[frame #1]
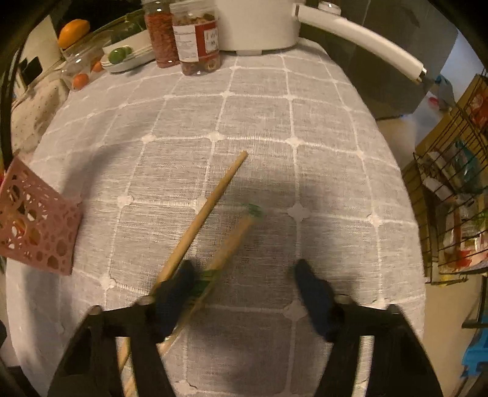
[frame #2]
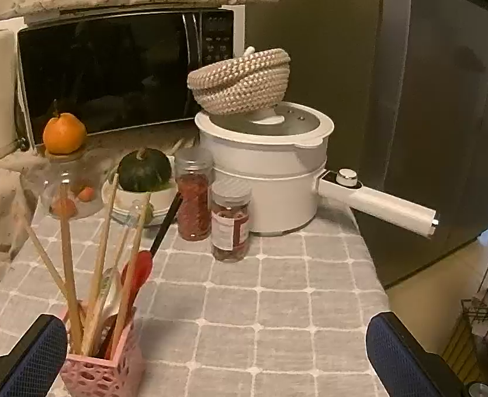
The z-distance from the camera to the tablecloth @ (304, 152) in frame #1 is 0.153 meters.
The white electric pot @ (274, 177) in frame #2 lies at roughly 0.544 meters from the camera.
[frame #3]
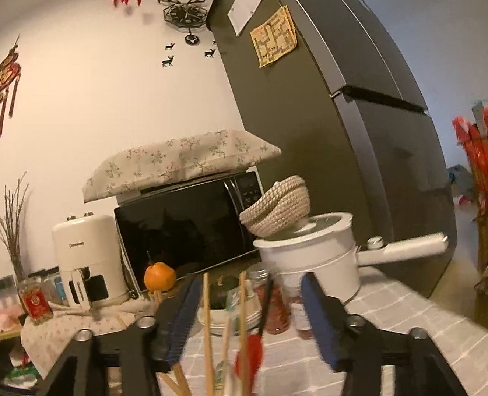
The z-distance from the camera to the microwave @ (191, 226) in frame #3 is 0.616 meters.
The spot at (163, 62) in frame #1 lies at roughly 0.209 meters from the camera.
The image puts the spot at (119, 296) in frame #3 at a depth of 0.568 meters.
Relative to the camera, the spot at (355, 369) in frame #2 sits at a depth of 0.379 meters.
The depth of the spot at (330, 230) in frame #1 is 0.129 meters.
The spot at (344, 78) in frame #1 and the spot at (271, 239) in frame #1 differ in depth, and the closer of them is the spot at (271, 239) in frame #1.
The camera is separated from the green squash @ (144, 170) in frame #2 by 0.606 meters.
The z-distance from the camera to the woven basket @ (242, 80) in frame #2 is 0.528 meters.
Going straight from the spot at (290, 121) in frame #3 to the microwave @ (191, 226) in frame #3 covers 0.503 meters.
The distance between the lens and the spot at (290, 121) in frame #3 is 0.781 meters.
